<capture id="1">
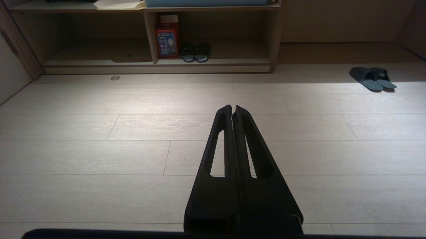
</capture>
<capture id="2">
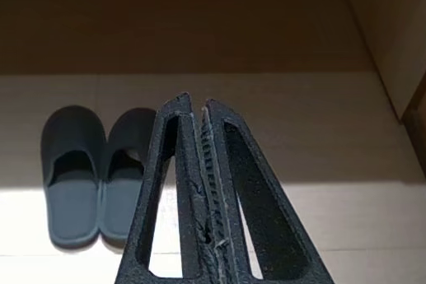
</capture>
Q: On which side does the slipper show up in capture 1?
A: Right
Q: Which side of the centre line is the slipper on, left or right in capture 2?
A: Left
